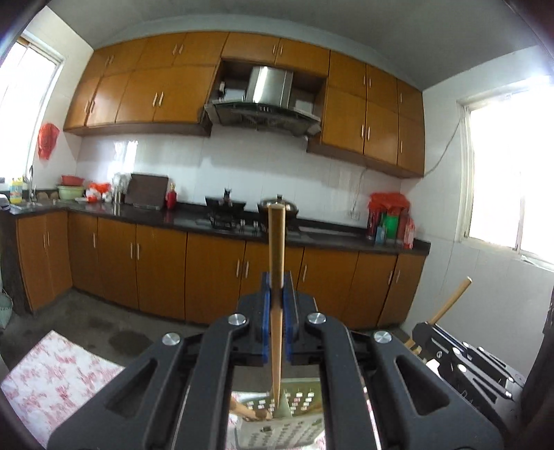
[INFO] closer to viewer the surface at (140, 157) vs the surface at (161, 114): the surface at (161, 114)
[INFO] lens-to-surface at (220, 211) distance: 1.46m
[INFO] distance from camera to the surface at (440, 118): 1.37m
